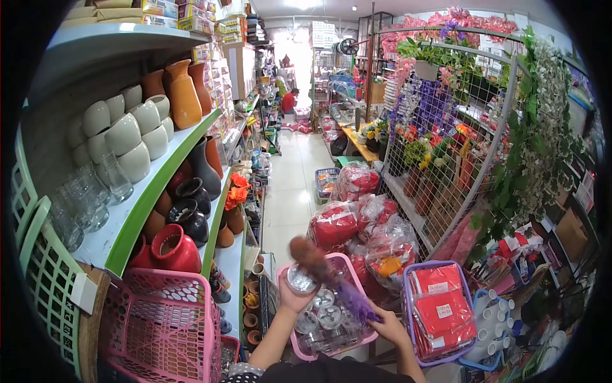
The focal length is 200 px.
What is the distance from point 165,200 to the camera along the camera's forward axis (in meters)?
0.553

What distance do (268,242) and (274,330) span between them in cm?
164.7

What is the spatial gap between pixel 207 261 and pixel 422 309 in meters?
0.786

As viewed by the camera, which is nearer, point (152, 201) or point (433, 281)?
point (152, 201)

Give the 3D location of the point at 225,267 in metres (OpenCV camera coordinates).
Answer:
(-0.486, 0.446, 0.984)

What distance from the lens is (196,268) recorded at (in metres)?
0.500

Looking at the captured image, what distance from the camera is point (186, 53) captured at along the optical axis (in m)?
0.617

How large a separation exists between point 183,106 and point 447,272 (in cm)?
128.0

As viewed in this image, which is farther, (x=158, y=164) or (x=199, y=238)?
(x=199, y=238)

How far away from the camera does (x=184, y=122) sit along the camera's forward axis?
0.592m

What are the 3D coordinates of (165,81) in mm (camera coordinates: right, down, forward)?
(-550, -413, 503)

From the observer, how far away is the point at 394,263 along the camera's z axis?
0.976m

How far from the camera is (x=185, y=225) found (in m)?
0.525

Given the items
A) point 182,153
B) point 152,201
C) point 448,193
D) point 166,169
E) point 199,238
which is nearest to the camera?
point 152,201

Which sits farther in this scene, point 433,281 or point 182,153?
point 433,281

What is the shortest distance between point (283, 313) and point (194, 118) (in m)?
0.722

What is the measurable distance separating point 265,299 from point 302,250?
0.749 metres

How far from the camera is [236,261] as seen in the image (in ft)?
3.295

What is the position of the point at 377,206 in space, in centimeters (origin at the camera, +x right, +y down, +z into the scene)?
(44.5, 11.1, 123.3)

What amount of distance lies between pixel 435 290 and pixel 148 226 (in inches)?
43.27

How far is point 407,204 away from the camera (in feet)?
4.213

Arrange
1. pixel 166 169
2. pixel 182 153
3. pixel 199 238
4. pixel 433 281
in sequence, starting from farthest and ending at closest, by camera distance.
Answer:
pixel 433 281 > pixel 199 238 > pixel 182 153 > pixel 166 169

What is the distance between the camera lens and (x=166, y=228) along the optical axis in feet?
1.562
